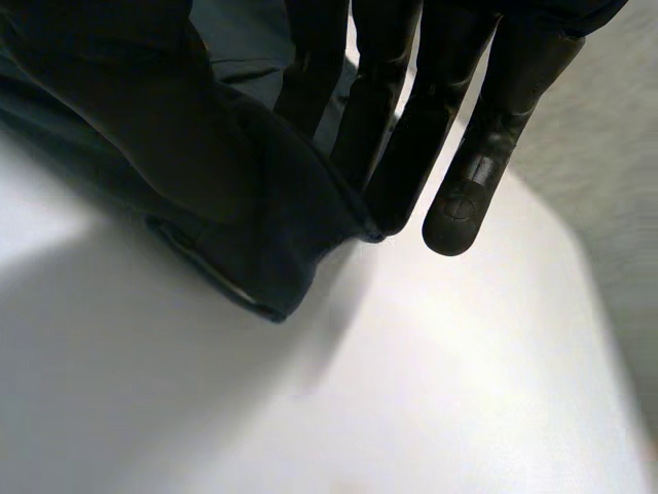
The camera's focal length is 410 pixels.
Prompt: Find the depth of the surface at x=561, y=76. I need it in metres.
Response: about 0.588 metres

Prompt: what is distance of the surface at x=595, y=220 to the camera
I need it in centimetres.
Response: about 67.6 centimetres

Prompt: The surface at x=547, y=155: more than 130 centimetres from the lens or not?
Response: no

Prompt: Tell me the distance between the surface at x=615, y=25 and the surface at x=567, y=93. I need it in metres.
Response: about 0.098 metres

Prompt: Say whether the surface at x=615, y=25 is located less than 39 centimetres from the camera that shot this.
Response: no

